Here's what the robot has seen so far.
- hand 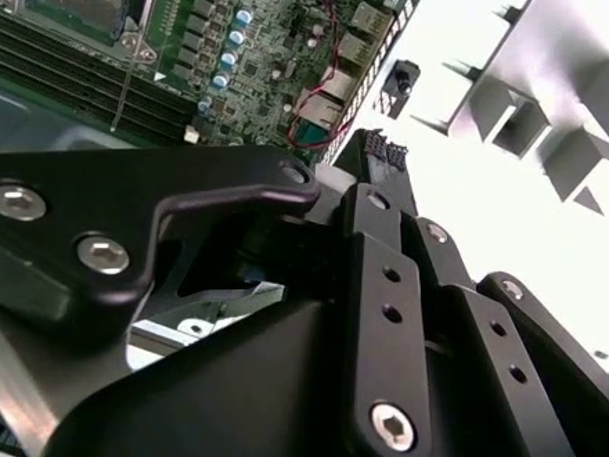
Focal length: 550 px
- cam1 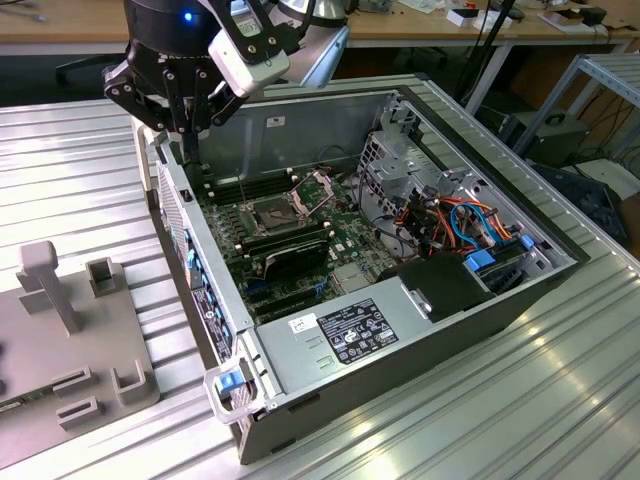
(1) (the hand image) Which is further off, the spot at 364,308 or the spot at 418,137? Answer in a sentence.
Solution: The farther one is the spot at 418,137.
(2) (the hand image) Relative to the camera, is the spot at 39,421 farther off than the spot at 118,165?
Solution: No.
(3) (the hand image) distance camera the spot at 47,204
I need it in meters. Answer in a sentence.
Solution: The camera is 0.079m from the spot at 47,204.
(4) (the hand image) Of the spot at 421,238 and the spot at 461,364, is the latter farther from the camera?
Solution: No.
